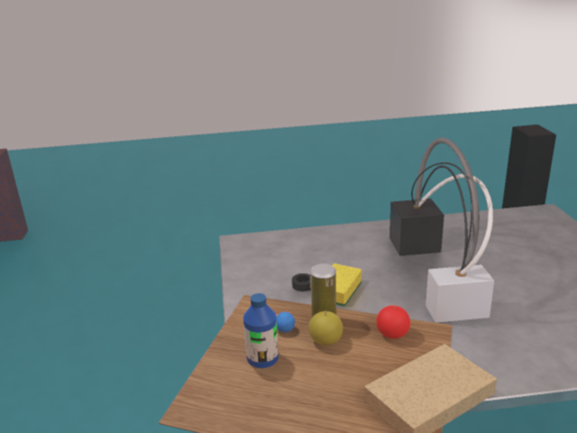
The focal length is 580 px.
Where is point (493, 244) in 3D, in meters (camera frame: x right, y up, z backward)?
(0.536, -0.074, -1.539)

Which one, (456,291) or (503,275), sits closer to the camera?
(456,291)

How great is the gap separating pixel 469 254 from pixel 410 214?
0.860 feet

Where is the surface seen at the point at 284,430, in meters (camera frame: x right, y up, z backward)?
(-0.007, -0.362, -0.986)

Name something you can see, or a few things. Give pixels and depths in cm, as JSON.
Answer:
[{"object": "ball", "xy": [285, 322], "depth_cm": 120.5}, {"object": "bottle", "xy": [261, 333], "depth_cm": 109.4}, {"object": "can", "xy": [323, 289], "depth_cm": 118.6}, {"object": "box", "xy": [429, 391], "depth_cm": 100.9}]

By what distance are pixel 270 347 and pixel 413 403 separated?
0.935ft

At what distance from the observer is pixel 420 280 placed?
1.40 m

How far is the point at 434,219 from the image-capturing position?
4.816 ft

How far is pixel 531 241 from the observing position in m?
1.55

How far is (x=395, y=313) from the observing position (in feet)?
3.85

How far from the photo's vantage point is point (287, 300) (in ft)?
4.40

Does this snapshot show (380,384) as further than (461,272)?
No

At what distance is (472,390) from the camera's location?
3.307 feet

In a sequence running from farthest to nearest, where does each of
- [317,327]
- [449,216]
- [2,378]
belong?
[2,378] → [449,216] → [317,327]

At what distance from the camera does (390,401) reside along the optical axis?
98.9cm

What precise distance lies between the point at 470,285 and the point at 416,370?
0.821 ft

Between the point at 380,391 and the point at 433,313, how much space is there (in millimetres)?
299

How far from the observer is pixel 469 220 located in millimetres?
1671
